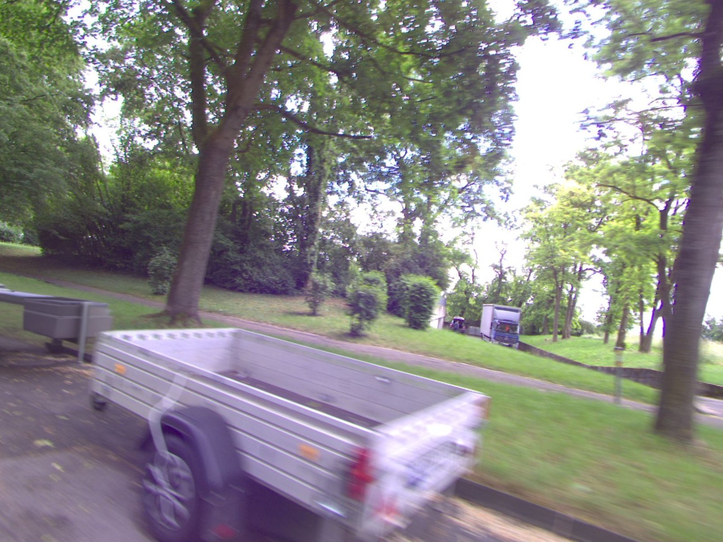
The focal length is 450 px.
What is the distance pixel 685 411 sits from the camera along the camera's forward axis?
14.6 feet

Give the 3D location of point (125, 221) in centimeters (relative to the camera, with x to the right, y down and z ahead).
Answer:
(-1208, -244, 2367)

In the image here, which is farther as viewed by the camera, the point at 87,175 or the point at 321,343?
the point at 87,175

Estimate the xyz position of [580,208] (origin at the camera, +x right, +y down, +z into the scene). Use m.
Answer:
(21.02, -5.74, 41.86)

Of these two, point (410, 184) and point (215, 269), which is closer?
point (410, 184)

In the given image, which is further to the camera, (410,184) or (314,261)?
(314,261)

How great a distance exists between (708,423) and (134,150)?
23.8 m

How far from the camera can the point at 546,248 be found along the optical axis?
39.3m

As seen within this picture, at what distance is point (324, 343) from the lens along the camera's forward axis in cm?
1096

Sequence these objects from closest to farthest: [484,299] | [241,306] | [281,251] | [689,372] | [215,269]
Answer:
[689,372]
[241,306]
[215,269]
[281,251]
[484,299]

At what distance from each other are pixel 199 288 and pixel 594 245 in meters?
18.1

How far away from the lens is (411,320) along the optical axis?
17.0 meters

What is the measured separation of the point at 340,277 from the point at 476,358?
1248 cm

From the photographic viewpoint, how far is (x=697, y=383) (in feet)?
14.6

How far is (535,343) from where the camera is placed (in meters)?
39.7

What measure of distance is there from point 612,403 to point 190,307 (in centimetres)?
783

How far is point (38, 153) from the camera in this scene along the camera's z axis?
1715 centimetres

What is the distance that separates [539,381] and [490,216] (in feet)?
60.9

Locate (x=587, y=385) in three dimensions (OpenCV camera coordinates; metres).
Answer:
(4.81, 2.34, 9.18)

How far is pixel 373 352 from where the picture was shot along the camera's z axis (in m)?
10.4

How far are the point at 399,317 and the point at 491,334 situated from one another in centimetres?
2327

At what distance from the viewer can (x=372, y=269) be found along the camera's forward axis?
23286 mm

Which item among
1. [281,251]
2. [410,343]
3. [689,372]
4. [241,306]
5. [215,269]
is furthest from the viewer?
[281,251]
